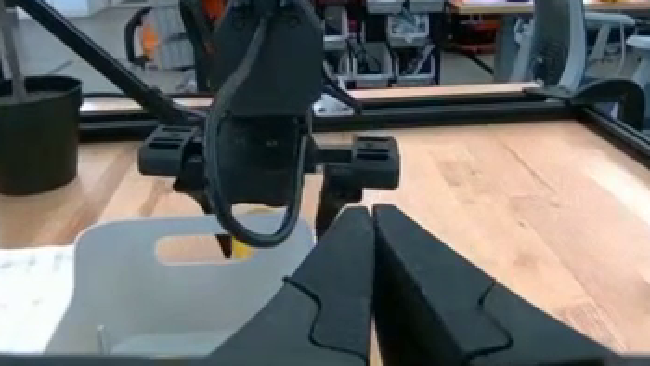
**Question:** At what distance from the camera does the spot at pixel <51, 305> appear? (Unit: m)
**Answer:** 0.383

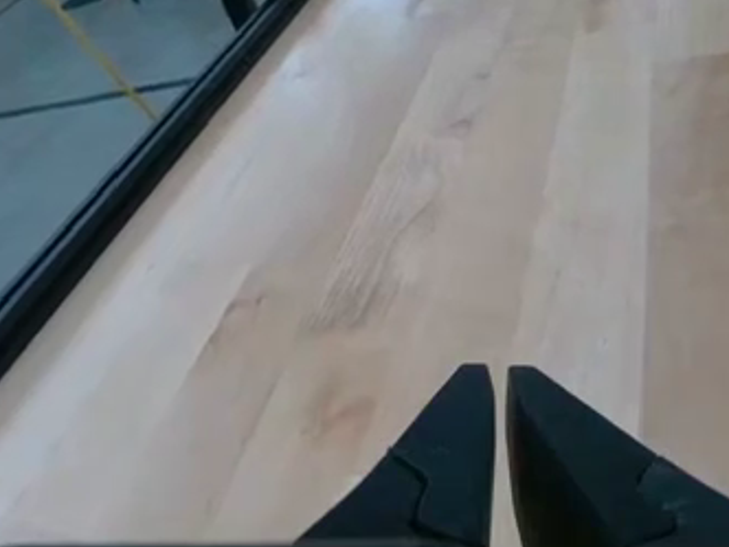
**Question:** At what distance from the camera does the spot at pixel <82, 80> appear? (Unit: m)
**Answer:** 3.293

